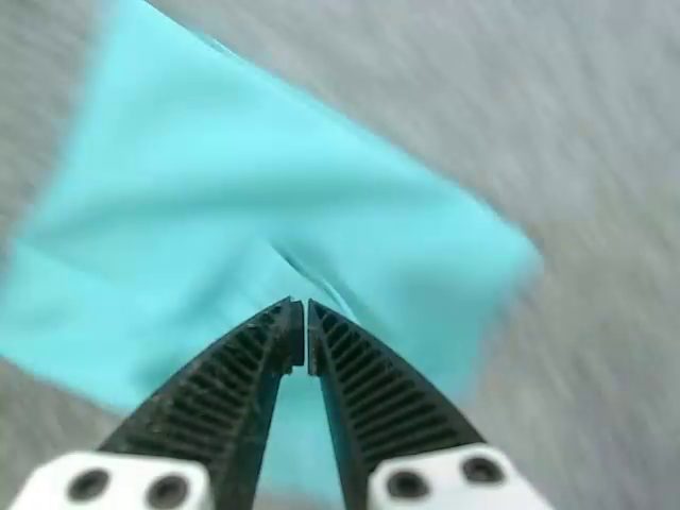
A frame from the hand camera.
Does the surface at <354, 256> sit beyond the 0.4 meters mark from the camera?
No
